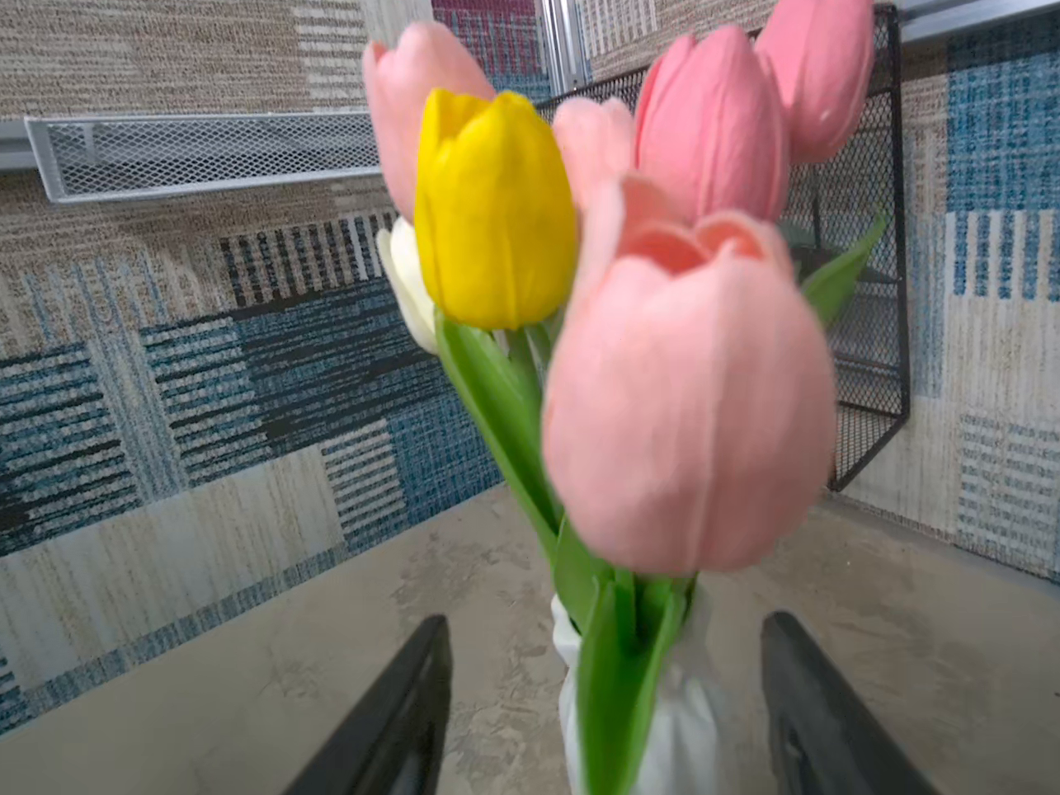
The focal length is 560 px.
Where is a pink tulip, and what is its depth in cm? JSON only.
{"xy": [690, 387], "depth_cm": 5.3}
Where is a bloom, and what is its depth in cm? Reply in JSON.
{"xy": [817, 39], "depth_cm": 13.6}
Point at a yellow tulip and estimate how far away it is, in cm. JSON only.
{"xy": [497, 218], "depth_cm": 10.2}
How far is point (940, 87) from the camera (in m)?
0.410
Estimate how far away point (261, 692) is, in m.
0.414
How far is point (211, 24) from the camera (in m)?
0.487
